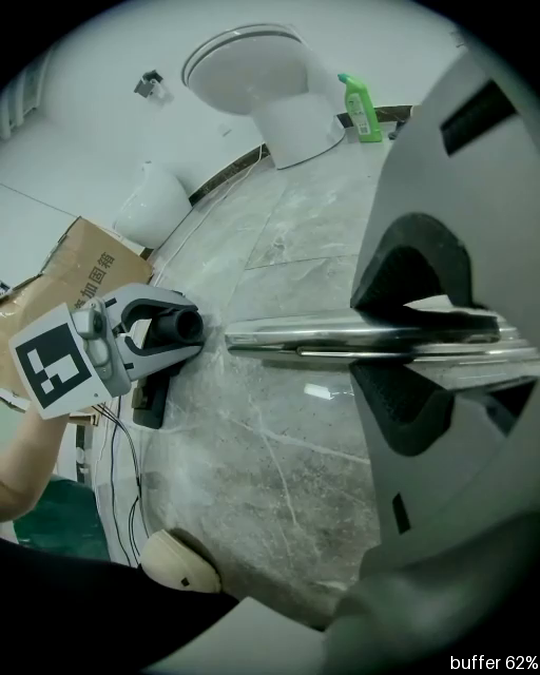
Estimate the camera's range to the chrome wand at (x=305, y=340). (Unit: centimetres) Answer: 11 cm
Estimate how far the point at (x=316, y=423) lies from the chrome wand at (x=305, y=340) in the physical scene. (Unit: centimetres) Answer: 6 cm
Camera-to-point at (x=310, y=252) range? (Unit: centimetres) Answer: 18 cm
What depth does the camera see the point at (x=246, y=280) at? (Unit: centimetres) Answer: 22 cm
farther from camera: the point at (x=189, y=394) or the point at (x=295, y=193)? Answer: the point at (x=295, y=193)
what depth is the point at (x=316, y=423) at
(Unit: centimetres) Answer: 11 cm
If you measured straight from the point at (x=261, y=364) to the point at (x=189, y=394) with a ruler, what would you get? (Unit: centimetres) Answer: 12 cm
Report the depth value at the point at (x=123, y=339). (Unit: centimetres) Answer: 14 cm
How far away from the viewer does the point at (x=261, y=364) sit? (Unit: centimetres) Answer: 15 cm
